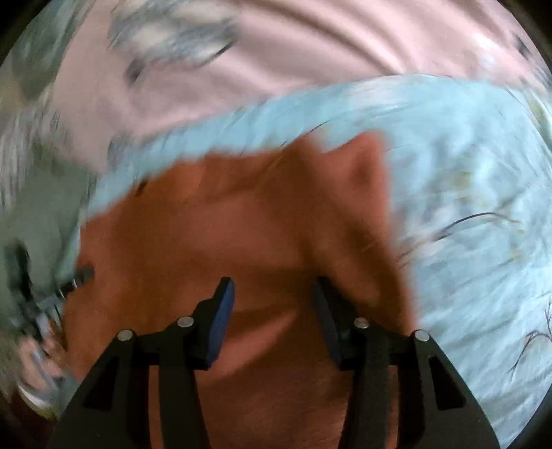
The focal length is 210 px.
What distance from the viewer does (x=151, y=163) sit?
311 millimetres

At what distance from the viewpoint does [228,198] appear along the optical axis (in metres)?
0.193

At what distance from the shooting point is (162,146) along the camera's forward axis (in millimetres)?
309

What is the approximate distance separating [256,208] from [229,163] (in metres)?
0.069

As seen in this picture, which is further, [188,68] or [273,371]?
[188,68]

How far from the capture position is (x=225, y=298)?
0.098 metres

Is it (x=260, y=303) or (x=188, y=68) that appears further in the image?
(x=188, y=68)

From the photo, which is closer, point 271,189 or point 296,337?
point 296,337

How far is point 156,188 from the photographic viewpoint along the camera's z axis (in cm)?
24.0

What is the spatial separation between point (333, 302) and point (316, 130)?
175 mm

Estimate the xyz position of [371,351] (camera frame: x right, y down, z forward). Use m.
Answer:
(0.033, 0.041, 0.056)

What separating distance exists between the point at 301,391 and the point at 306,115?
0.248m

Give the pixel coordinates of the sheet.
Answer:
(475, 193)

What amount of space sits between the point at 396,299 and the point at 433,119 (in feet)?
0.579

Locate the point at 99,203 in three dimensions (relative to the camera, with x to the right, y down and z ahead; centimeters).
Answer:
(-40.9, -5.7, 37.2)

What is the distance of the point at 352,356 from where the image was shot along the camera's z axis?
2.37 inches

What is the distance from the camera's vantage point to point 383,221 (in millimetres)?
113

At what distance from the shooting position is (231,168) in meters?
0.208
